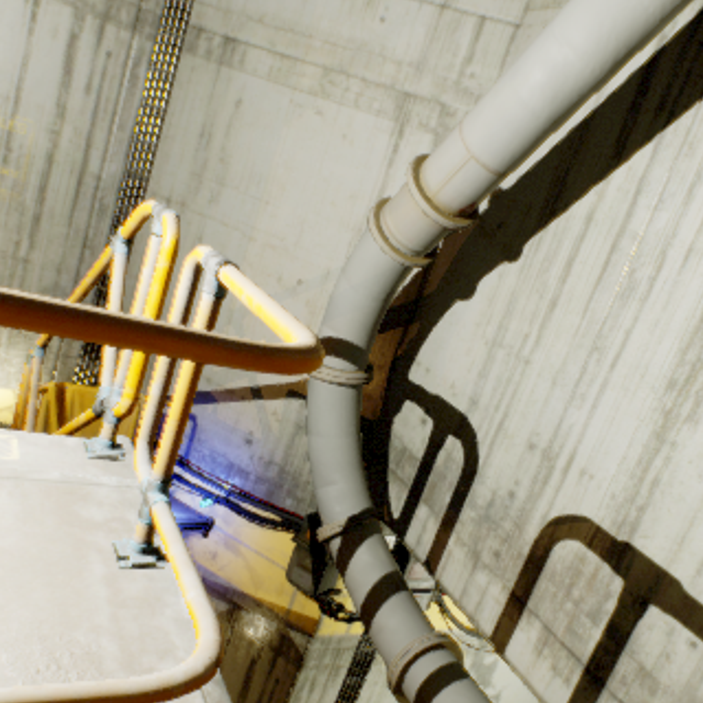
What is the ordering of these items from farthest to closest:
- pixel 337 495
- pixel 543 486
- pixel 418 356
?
pixel 418 356 > pixel 337 495 > pixel 543 486

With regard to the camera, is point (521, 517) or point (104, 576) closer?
point (104, 576)

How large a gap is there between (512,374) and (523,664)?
2.27 meters

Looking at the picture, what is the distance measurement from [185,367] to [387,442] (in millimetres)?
4525

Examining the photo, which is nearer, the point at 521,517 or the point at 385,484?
the point at 521,517

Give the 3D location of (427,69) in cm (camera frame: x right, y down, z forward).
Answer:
(76, -270, 699)

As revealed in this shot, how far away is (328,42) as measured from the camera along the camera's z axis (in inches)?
294

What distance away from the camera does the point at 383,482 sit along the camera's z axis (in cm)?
707

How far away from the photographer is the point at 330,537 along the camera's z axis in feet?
20.3

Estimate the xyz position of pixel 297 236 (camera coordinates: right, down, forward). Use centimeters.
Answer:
(-55, -121, 772)

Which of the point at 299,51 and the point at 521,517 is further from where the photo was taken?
the point at 299,51

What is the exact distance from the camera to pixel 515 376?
5738 millimetres

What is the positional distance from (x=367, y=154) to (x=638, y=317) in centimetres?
354

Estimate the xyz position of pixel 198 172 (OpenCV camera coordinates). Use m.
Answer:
(-1.70, -2.00, 8.27)

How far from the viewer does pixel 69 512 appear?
3179mm

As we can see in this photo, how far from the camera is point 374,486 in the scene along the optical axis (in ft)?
23.6

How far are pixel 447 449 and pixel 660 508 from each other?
2.24 metres

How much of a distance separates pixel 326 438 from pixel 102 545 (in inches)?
132

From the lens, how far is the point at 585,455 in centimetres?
496

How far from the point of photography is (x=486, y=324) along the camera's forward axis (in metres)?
6.17

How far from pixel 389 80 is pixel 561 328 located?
329 centimetres

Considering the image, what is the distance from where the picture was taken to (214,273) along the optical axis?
267 centimetres

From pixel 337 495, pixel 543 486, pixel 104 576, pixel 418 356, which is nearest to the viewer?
pixel 104 576
